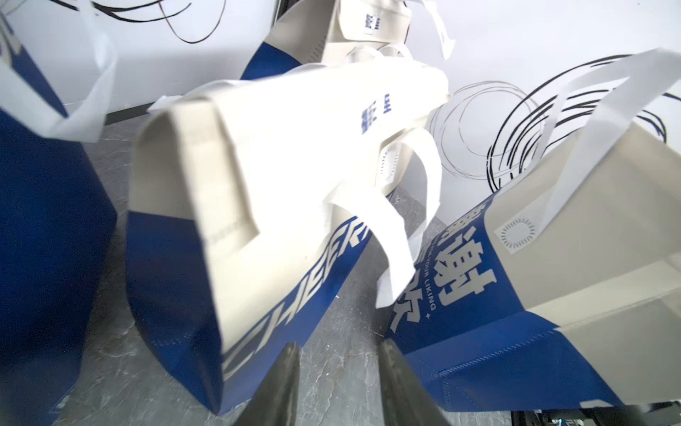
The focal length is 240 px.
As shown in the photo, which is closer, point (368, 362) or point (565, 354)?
point (565, 354)

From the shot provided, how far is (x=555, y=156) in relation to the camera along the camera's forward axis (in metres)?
0.200

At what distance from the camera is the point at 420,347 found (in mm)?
264

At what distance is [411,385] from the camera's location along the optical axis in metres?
0.068

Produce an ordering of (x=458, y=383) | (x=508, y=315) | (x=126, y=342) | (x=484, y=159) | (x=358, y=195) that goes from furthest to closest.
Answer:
(x=484, y=159), (x=458, y=383), (x=126, y=342), (x=508, y=315), (x=358, y=195)

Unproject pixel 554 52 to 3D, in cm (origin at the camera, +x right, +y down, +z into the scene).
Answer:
(36.7, -25.9, 40.1)

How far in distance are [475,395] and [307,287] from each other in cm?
27.2

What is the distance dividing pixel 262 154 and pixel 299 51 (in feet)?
0.696

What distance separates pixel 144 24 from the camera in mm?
334

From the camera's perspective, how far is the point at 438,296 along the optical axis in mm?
262

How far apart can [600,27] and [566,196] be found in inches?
15.84

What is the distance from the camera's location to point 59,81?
29.2cm

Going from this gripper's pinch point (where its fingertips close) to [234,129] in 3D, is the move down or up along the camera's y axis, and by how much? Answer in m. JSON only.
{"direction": "up", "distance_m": 0.071}

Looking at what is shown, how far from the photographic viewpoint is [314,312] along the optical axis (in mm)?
174

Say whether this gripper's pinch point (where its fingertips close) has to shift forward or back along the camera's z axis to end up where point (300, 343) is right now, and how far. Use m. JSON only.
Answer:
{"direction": "forward", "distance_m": 0.091}

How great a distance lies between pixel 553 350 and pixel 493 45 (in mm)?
466

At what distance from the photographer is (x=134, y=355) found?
0.212 m

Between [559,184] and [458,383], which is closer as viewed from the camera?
[559,184]

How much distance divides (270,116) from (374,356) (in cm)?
32.5

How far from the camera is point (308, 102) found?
82mm

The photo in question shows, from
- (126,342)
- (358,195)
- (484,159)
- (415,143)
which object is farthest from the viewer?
(484,159)

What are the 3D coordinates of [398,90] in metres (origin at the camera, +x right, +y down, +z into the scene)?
(0.036, -0.071, 0.144)

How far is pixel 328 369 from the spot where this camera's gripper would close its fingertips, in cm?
22.0

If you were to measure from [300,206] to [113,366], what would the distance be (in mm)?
242

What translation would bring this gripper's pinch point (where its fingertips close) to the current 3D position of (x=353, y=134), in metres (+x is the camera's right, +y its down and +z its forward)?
(0.007, -0.086, 0.018)

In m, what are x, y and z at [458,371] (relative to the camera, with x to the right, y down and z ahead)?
(0.136, 0.165, 0.269)

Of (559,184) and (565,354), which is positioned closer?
(559,184)
